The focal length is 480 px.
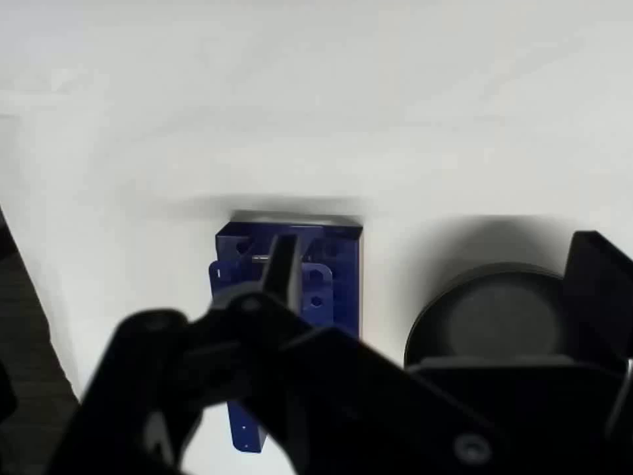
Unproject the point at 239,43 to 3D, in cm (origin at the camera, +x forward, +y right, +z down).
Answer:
(36.0, -5.5, -14.2)

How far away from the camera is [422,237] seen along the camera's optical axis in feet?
1.298

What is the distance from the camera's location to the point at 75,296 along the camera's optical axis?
1.542 feet

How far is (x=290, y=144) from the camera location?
1.253 feet

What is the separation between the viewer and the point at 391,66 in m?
0.348

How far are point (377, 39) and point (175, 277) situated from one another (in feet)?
0.864

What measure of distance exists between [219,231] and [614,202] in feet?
1.011

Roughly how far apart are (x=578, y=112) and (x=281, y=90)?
0.219m

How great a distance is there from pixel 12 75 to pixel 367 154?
0.286 meters

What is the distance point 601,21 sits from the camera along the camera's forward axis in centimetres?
31.2

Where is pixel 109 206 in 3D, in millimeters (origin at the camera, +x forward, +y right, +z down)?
(430, -175, -27)

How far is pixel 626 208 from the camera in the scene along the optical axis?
36.0cm

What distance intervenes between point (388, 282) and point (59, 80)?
307mm

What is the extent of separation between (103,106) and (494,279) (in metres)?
0.337

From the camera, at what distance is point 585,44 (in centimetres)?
32.0

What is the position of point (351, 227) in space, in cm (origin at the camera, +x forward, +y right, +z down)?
(38.5, 2.8, -0.8)

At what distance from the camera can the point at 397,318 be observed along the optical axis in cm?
42.1

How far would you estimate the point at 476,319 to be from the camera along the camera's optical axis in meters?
0.381
